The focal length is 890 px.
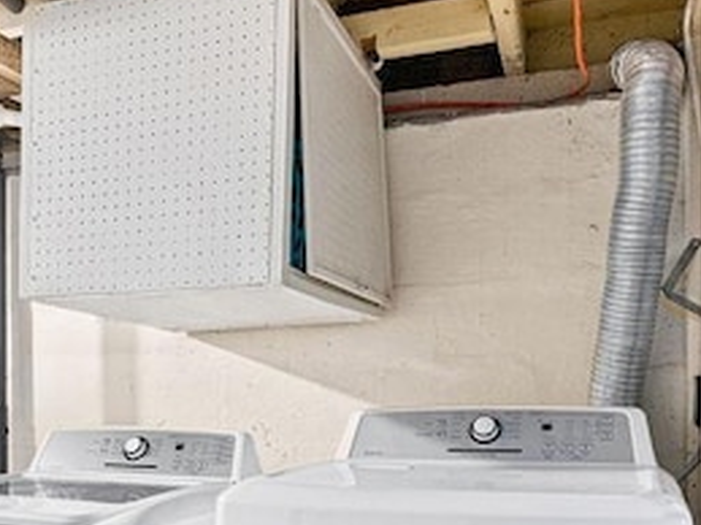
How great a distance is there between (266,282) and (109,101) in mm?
575

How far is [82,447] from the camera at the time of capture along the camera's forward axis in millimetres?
2268

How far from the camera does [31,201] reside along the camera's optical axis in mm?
2029

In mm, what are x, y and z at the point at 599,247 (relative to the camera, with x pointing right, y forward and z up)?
(650, 2480, 28)

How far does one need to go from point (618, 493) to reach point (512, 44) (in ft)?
4.78

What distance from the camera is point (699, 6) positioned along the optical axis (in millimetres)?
2156

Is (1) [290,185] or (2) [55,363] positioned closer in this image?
(1) [290,185]

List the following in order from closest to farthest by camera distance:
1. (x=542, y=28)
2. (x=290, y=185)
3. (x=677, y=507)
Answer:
(x=677, y=507)
(x=290, y=185)
(x=542, y=28)

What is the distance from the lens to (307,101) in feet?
6.45

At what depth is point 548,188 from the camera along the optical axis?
2552 mm

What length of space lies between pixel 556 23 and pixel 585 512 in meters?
1.89

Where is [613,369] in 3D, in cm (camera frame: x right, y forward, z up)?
(61, 216, -26)

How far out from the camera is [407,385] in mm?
2550

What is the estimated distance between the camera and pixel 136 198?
6.40 ft

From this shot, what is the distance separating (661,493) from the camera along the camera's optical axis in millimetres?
1426

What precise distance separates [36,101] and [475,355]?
1337mm

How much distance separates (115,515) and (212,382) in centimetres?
119

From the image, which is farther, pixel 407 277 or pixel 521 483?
pixel 407 277

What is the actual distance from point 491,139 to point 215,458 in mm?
1193

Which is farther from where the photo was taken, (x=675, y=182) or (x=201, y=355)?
(x=201, y=355)

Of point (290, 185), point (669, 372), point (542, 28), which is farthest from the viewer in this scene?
point (542, 28)

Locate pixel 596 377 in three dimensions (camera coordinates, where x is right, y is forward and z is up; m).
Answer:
(0.58, 2.19, -0.28)

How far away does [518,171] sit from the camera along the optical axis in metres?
2.58
